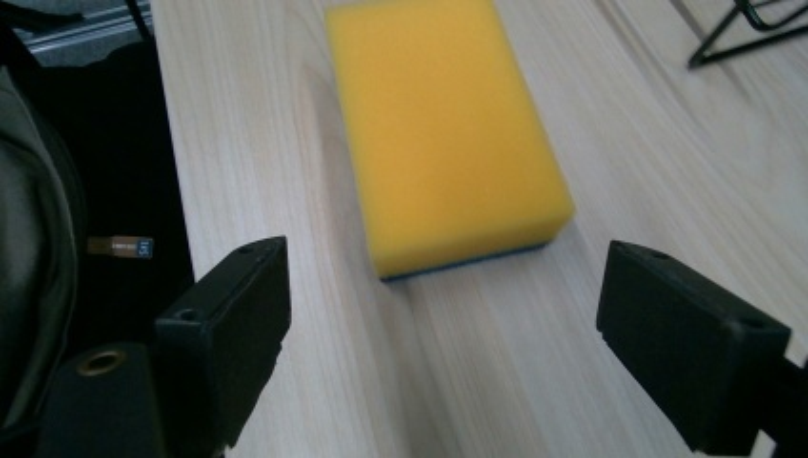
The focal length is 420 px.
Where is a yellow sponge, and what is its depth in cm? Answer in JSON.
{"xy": [464, 195], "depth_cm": 13.8}
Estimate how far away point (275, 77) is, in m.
0.201
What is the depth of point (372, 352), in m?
0.155
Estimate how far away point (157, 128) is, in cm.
30.1
